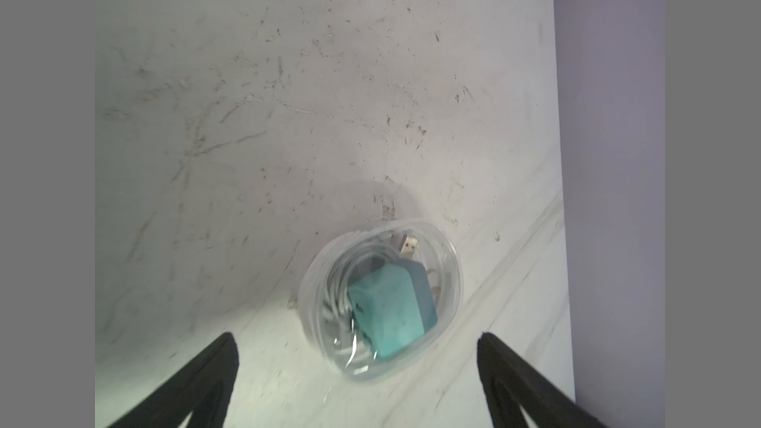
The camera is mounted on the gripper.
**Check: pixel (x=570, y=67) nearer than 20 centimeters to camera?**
Nope

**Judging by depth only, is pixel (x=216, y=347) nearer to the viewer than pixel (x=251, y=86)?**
Yep

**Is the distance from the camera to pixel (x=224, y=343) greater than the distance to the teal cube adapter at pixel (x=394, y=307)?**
Nope

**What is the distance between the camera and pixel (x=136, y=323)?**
9.7 centimeters

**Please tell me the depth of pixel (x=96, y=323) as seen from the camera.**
9.0 centimeters

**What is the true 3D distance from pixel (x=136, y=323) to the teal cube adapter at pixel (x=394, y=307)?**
12.3 centimeters

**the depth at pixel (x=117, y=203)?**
9.5 centimeters

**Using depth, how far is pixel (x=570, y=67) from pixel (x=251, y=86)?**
52.7 centimeters

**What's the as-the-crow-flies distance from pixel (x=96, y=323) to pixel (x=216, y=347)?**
6.0 centimeters

